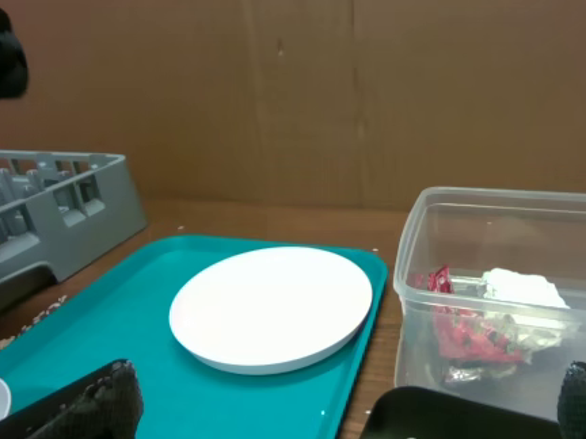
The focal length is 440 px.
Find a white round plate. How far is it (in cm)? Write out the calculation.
Location: (271, 308)
Endpoints: (173, 330), (371, 291)
Apparent span = √((371 - 173)² + (330 - 291)²) = 202 px
Physical span ≈ 17.9 cm
Distance = focal length × physical span / apparent span = 440 × 17.9 / 202 = 39.0 cm
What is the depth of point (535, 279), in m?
0.371
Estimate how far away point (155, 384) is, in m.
0.347
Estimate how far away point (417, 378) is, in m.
0.307
